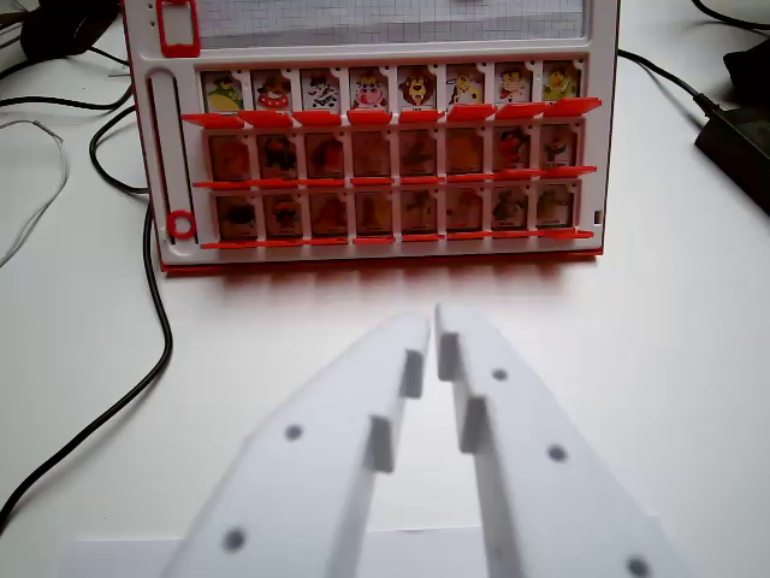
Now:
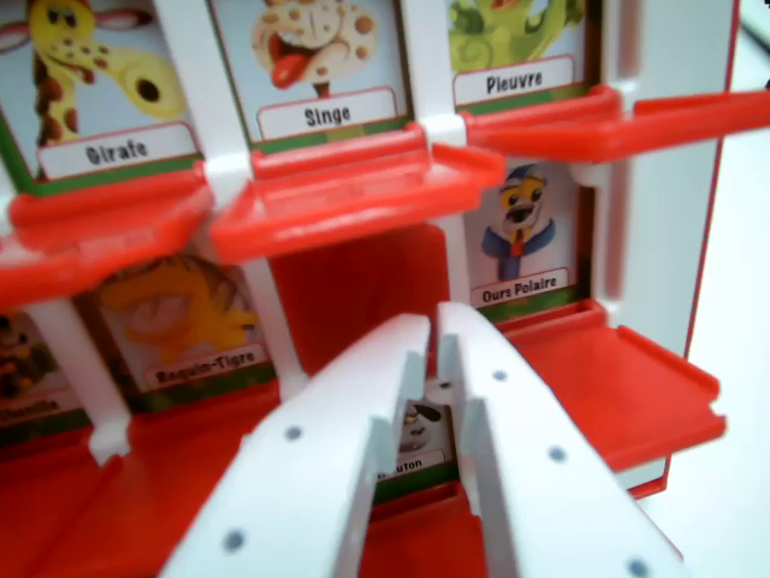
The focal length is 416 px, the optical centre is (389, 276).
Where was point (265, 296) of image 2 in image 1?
[487, 146]
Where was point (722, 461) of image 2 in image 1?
[631, 258]
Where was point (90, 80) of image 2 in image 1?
[464, 91]
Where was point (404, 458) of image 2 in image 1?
[509, 218]
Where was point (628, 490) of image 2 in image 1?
[587, 249]
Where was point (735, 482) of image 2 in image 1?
[636, 264]
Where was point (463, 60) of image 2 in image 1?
[544, 97]
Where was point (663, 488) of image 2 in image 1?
[601, 251]
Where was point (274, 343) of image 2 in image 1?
[485, 159]
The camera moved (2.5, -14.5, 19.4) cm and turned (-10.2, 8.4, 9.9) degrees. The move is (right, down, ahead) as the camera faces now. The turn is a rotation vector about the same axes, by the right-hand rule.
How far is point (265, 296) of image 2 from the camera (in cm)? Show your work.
Same point in image 1: (487, 146)
Lens distortion: small
Corrected for the turn = (487, 146) rotated by (10.2, -8.4, -9.9) degrees = (398, 52)
Parallax in y = 52 - 296 = -244 px
Pixels from centre = 52 - 276 = -224 px
Depth = (focal length × move down - pixels from centre × move ahead) / parallax = (416 × (-14.5) - (-224) × 19.4) / (-244) = (-6032 - (-4345.6)) / (-244) = -1686.4 / (-244) = 6.9 cm
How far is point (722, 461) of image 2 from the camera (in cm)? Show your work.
Same point in image 1: (631, 258)
Lens distortion: small
Corrected for the turn = (631, 258) rotated by (10.2, -8.4, -9.9) degrees = (549, 151)
Parallax in y = 151 - 461 = -310 px
Pixels from centre = 151 - 276 = -125 px
Depth = (focal length × move down - pixels from centre × move ahead) / parallax = (416 × (-14.5) - (-125) × 19.4) / (-310) = (-6032 - (-2425)) / (-310) = -3607 / (-310) = 11.6 cm
